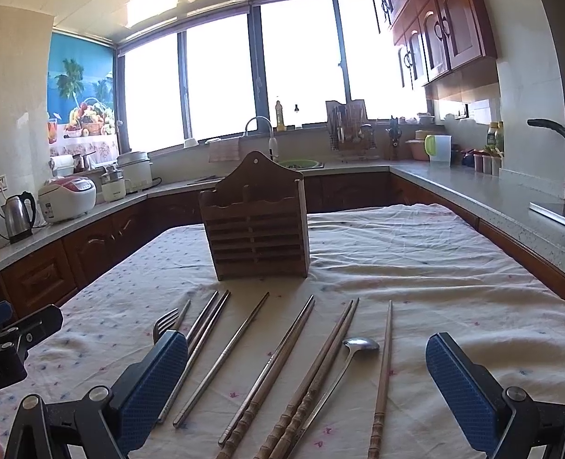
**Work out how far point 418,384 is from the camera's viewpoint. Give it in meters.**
0.18

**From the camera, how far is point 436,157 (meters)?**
1.20

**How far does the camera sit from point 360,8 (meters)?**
1.73

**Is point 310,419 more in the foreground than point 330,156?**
Yes

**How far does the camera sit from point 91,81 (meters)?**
1.77

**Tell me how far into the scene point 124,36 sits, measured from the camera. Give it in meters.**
1.88

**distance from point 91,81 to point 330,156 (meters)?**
2.09

